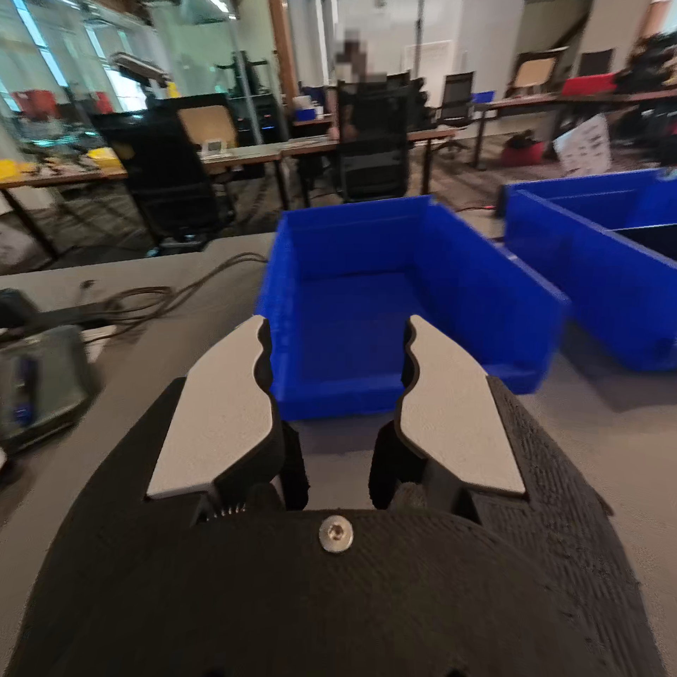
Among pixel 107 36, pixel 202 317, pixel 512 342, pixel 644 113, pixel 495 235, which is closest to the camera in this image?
pixel 512 342

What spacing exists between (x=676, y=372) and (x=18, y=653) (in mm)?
415

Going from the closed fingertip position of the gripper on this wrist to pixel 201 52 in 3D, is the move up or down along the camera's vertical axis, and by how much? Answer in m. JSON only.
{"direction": "up", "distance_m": 4.809}

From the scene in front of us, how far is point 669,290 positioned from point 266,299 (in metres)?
0.308

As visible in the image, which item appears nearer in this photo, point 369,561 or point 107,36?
point 369,561

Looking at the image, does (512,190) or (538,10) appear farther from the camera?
(538,10)

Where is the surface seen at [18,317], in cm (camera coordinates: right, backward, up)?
(-53.2, -47.2, 3.4)

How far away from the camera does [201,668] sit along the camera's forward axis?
0.120ft

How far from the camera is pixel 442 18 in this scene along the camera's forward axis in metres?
4.887

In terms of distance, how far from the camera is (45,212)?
420.3 centimetres

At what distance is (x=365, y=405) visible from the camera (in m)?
0.224

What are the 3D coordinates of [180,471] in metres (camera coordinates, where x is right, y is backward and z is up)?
(-0.035, -0.063, -0.030)

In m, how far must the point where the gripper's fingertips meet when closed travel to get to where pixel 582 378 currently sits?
0.261

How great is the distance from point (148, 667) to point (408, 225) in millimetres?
451

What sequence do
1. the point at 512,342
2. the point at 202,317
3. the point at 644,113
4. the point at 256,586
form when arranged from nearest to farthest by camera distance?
1. the point at 256,586
2. the point at 512,342
3. the point at 202,317
4. the point at 644,113

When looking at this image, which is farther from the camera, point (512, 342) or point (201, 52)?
point (201, 52)

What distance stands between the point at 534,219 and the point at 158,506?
1.484 feet

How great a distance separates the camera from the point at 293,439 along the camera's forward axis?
0.784 ft

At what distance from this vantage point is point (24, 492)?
26.1cm

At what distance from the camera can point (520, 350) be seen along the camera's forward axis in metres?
0.230

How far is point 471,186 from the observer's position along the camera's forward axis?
10.777ft

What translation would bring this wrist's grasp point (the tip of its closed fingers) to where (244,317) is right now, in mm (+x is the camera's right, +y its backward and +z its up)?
(-129, -247, 19)

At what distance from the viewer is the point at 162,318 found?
0.405m

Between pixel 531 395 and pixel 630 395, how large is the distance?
79 millimetres

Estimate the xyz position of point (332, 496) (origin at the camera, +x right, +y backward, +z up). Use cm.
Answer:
(-0.4, -20.5, -11.4)

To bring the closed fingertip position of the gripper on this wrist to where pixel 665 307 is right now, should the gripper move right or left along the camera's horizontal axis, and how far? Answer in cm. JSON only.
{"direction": "right", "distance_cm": 25.5}
